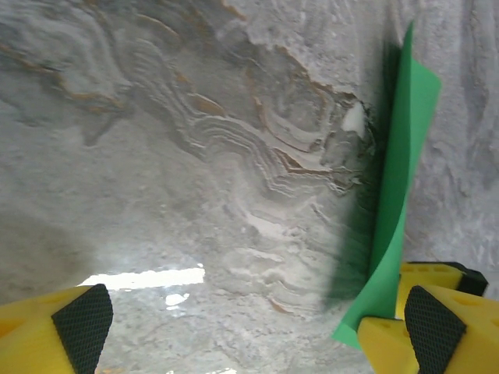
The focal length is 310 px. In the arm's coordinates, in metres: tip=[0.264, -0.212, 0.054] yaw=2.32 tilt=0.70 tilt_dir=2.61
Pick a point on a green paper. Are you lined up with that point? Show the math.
Green paper: pixel (418, 86)
Where the gripper would land if lowered straight down: (192, 252)
Error right in the picture ≈ 0.167 m
Error up in the picture ≈ 0.070 m
Picture right, in the arm's axes = (cos(yaw), sin(yaw)) = (cos(2.32), sin(2.32)) = (-0.681, 0.732)
Picture up, in the arm's axes = (-sin(yaw), cos(yaw)) = (-0.732, -0.681)
Move = error right × picture right + error up × picture up = 0.167 × (-0.681, 0.732) + 0.070 × (-0.732, -0.681) = (-0.165, 0.075) m
New position = tip + move = (0.264, -0.212) + (-0.165, 0.075) = (0.099, -0.137) m
Length of the move = √((-0.165)² + 0.075²) = 0.181 m
Lined up (within 0.02 m)? 0.181 ≥ 0.02, so no
